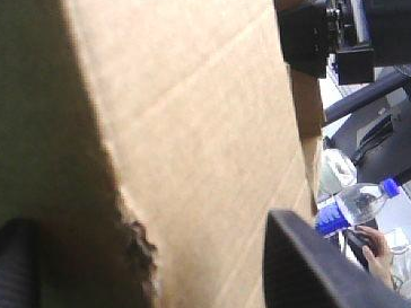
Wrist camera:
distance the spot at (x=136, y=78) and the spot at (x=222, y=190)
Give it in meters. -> 0.053 metres
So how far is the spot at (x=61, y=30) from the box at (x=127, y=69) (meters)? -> 0.019 metres
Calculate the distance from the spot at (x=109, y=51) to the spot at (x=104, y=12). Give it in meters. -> 0.007 metres
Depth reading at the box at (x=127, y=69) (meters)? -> 0.108 metres
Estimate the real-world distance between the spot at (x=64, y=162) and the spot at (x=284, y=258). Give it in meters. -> 0.045 metres
